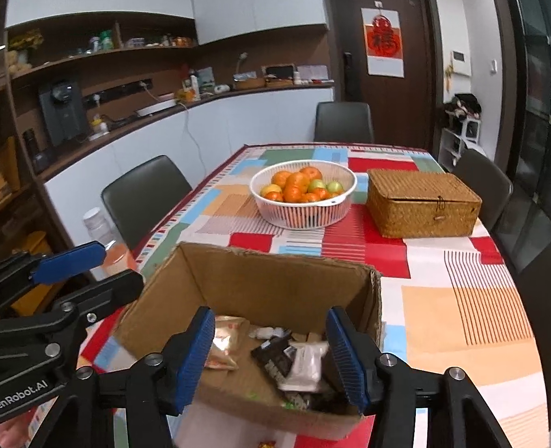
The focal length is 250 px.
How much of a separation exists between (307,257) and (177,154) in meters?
1.411

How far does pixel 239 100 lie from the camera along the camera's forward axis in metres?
1.837

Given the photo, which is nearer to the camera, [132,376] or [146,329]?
[132,376]

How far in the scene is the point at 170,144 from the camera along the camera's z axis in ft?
4.418

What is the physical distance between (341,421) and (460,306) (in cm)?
33.9

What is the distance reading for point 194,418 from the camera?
234 millimetres

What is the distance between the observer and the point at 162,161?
943 mm

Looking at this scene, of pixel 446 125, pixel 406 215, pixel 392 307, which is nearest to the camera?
pixel 392 307

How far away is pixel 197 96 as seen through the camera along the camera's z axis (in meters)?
1.628

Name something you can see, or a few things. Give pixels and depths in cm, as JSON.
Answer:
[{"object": "box", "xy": [267, 277], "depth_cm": 27.6}, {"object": "patchwork table", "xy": [449, 309], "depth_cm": 32.0}]

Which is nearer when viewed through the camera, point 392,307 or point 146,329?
point 146,329

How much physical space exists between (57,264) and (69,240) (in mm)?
968

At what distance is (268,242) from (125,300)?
417mm

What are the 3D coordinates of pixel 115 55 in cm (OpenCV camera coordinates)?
(-99.3, -110.1, 107.6)

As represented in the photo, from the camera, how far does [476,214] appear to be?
0.431 meters

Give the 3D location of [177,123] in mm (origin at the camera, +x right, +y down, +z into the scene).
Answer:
(-603, -632, 1385)

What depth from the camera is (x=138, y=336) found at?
0.218 metres

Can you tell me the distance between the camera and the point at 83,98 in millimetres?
1031
